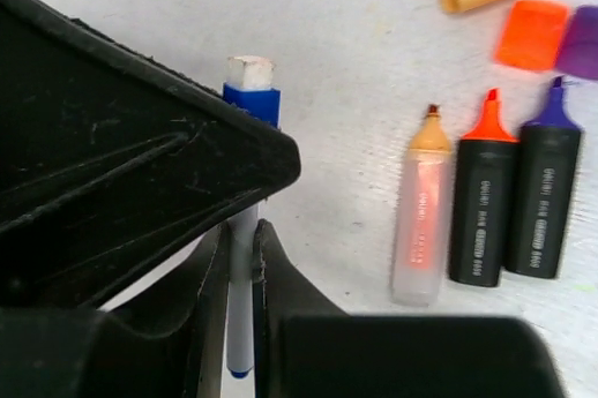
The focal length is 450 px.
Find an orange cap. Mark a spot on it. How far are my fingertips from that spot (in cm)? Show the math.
Where the fingertips would meet: at (243, 233), depth ~ 14.9 cm
Orange cap: at (530, 43), depth ~ 22.3 cm
Ahead = object depth - fingertip depth = 22.3 - 14.9 = 7.4 cm
Right of the fingertips ~ 14.0 cm
Down from the fingertips ~ -8.6 cm
Total distance = sqrt(ahead**2 + right**2 + down**2) = sqrt(7.4**2 + 14.0**2 + (-8.6)**2) = 18.0 cm
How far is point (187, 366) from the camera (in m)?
0.073
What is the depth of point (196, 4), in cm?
29.0
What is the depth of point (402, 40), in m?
0.253
